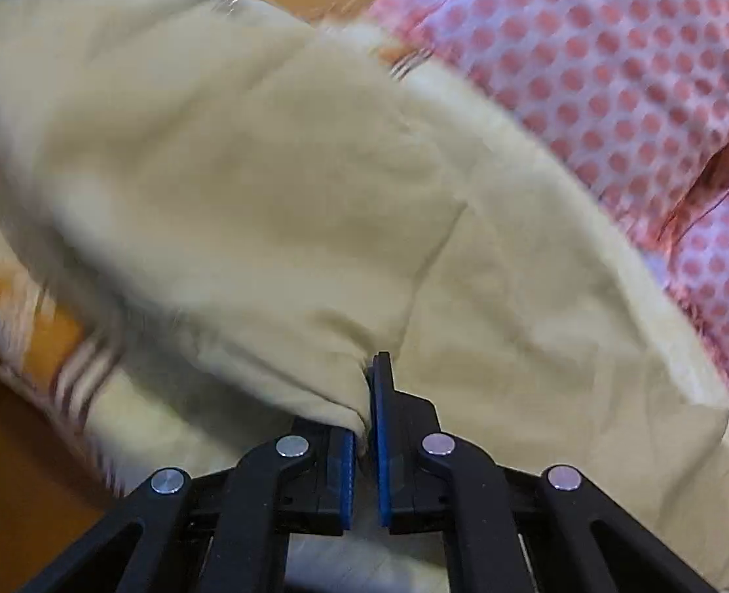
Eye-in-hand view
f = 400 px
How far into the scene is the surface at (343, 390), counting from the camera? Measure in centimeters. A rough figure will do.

10 centimeters

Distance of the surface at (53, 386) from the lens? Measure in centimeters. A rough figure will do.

10 centimeters

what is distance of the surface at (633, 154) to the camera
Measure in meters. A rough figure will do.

0.39 meters

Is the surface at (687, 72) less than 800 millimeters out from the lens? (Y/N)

Y

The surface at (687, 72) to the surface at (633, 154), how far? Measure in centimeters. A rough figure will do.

14 centimeters

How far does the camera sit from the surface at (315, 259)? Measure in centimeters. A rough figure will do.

14 centimeters

